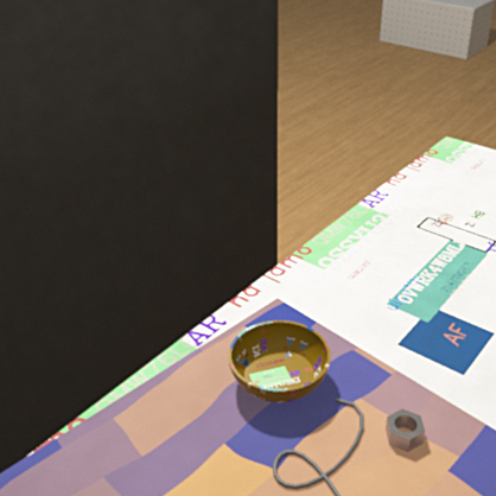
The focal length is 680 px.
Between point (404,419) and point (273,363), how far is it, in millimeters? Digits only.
117
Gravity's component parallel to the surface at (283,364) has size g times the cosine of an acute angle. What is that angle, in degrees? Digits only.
90
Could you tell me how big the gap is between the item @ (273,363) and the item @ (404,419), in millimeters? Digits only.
56
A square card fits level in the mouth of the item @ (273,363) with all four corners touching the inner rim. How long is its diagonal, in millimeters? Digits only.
77
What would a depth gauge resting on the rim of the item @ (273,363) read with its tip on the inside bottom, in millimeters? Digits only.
23
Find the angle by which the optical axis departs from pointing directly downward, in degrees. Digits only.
56
